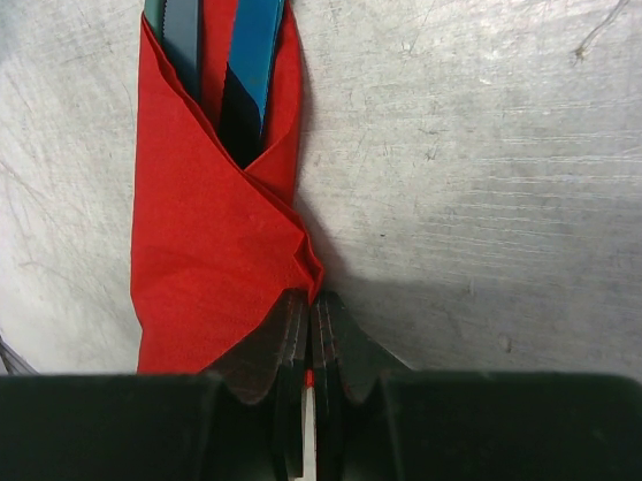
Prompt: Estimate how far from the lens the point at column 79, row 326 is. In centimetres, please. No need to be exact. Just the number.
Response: 35

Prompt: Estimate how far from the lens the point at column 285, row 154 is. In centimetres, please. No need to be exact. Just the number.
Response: 13

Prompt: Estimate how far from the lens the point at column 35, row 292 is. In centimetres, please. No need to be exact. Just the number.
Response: 41

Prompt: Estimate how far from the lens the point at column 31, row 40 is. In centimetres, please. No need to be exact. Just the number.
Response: 23

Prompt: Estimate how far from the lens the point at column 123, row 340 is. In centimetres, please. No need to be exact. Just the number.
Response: 30

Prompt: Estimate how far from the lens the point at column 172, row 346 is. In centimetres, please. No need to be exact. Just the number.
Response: 19

